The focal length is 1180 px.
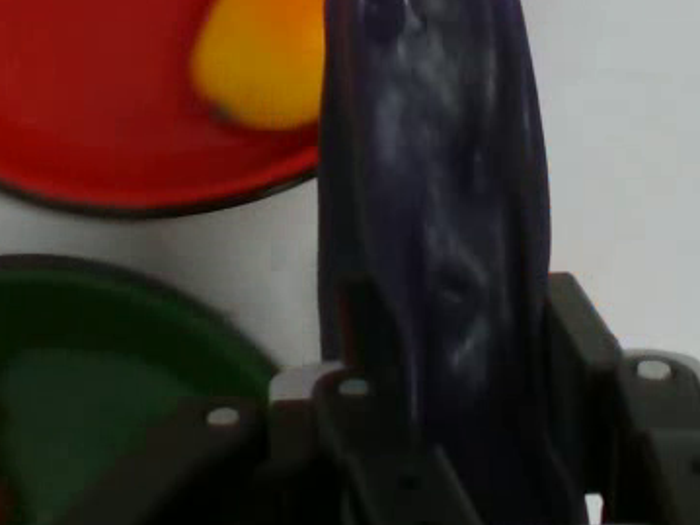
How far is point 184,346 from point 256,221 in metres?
0.052

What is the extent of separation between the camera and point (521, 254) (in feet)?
0.574

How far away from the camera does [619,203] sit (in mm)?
382

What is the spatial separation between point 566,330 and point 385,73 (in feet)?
0.147

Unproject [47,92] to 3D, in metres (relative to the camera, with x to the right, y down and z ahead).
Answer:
(-0.099, -0.056, 0.379)

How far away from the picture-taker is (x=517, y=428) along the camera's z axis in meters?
0.175

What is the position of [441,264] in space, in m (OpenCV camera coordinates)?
(0.013, 0.000, 0.172)

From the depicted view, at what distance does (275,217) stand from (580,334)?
0.224 metres

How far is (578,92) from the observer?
386mm

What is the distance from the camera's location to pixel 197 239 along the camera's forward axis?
0.382 metres

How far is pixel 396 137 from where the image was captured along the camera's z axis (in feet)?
0.561

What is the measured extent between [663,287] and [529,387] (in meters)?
0.217

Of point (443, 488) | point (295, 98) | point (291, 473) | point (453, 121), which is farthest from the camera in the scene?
point (295, 98)

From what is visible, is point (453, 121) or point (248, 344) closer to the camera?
point (453, 121)

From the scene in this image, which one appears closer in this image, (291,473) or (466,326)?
(291,473)

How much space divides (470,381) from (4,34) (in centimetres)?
26.5

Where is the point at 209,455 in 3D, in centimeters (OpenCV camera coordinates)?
(-1.6, 2.2, 13.6)

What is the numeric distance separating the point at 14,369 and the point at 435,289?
0.760 feet

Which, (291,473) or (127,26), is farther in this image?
(127,26)

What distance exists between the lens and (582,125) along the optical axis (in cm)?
38.5

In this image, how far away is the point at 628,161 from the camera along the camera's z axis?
0.383 metres

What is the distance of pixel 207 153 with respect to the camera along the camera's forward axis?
0.373 metres

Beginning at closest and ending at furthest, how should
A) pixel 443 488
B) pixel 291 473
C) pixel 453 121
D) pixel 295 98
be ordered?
pixel 443 488, pixel 291 473, pixel 453 121, pixel 295 98
